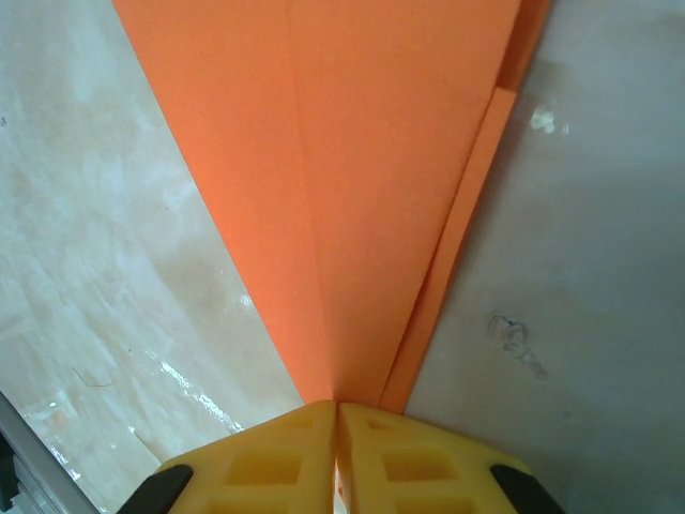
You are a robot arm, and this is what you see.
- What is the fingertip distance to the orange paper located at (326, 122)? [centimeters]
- 6.3cm
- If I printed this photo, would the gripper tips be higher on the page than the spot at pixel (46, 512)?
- yes
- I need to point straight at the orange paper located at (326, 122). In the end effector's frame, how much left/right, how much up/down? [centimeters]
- left 0.3cm / up 6.3cm
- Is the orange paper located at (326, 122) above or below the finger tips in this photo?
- above
